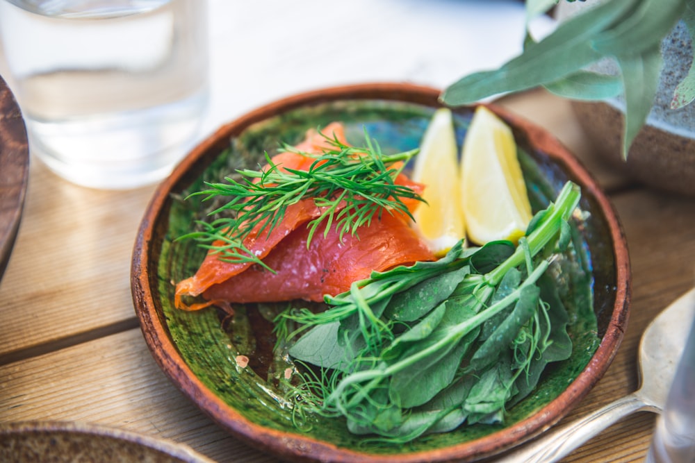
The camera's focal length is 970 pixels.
In terms of distance to the camera, between the fresh green herb garnish located at <438, 337> and the lemon wedge located at <440, 184> the larger belongs to the lemon wedge.
A grasp on the lemon wedge located at <440, 184> requires a jaw opening of about 0.7 inches.
The dill sprig located at <323, 182> is approximately 1.3 inches in width.
The width of the smoked salmon slice located at <287, 233> is 1.9 inches.
